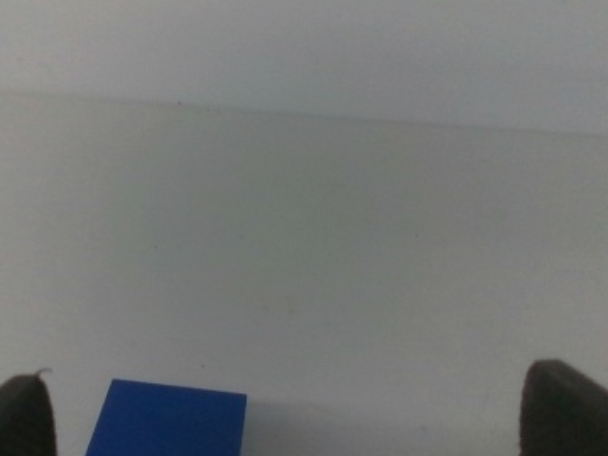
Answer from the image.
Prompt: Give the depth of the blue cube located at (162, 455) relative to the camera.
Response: About 25 cm.

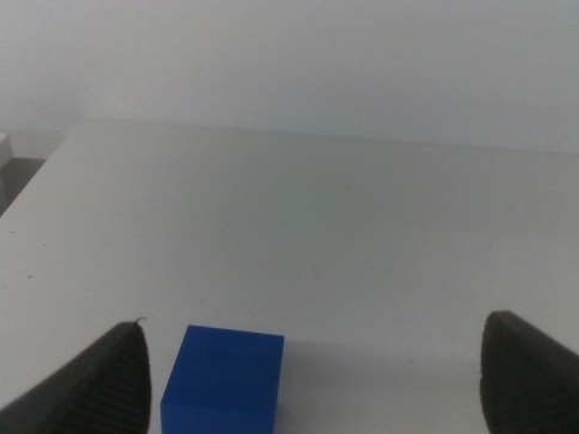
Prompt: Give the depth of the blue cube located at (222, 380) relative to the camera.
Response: About 26 cm.

